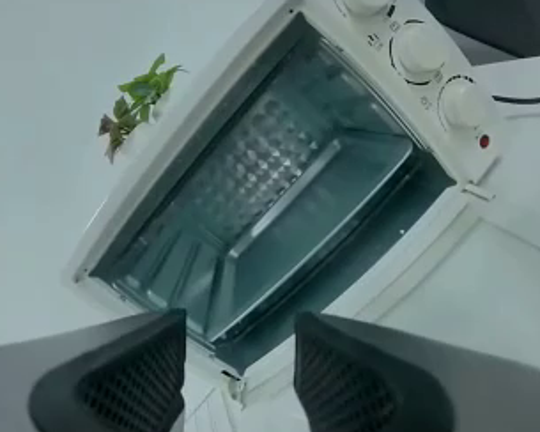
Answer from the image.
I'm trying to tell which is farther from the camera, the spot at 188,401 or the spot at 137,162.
the spot at 188,401

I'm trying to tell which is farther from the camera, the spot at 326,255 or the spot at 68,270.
the spot at 326,255

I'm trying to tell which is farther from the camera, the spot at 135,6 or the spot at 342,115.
the spot at 135,6

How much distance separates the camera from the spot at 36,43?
about 0.447 m

